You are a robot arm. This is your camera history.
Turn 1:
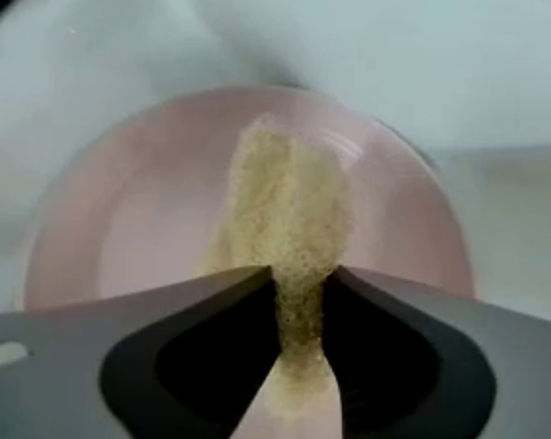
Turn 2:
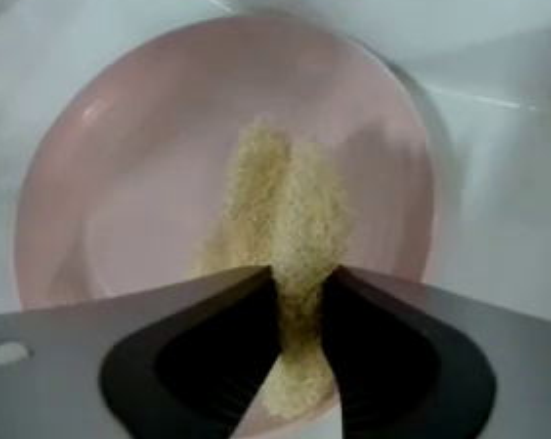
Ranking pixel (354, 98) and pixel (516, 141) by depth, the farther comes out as pixel (354, 98).
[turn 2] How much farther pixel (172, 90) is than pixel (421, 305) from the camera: 123 millimeters.
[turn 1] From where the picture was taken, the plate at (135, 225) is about 199 millimeters away.
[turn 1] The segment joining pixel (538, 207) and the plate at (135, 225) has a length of 249 millimeters.
